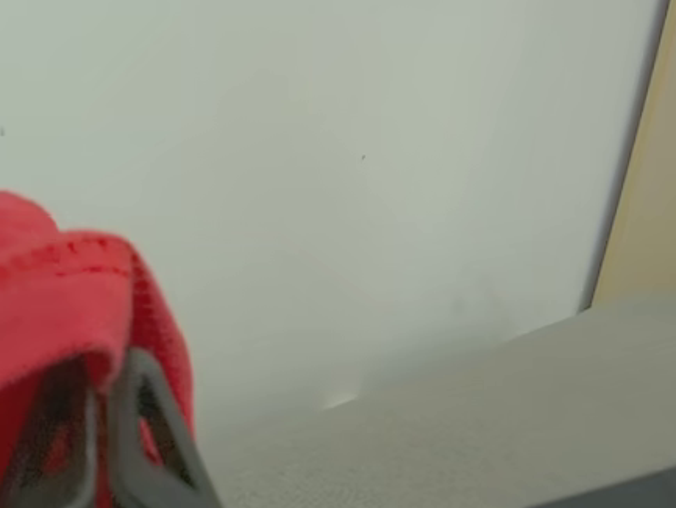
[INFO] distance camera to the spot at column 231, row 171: 92.0cm
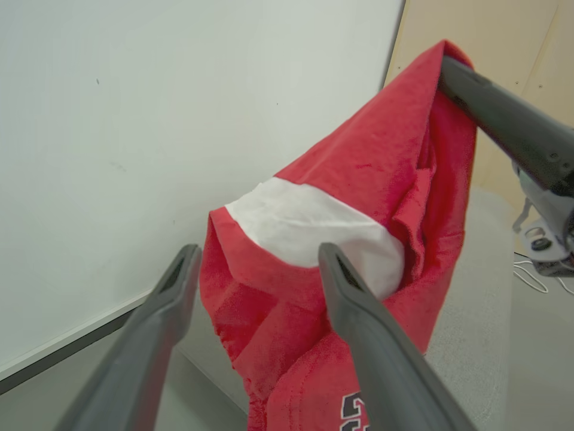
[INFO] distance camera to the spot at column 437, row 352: 40.6cm
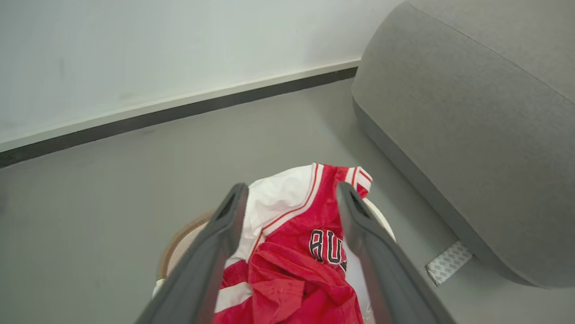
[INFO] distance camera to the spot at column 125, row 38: 43.7cm
